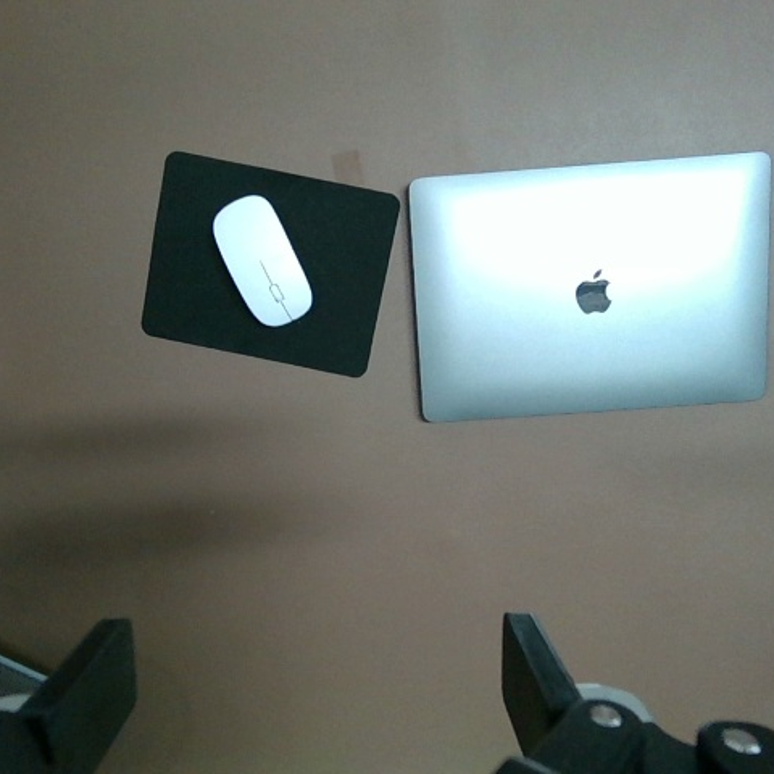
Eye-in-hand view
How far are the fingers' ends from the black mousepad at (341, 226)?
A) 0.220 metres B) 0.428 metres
B) 0.428 metres
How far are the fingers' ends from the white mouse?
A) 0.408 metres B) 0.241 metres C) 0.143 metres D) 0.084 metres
A) 0.408 metres
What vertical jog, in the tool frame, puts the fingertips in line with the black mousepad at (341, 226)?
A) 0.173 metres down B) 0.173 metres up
B) 0.173 metres up
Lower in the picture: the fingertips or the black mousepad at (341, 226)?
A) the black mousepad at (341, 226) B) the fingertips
B) the fingertips
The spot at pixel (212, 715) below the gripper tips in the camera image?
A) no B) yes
B) yes
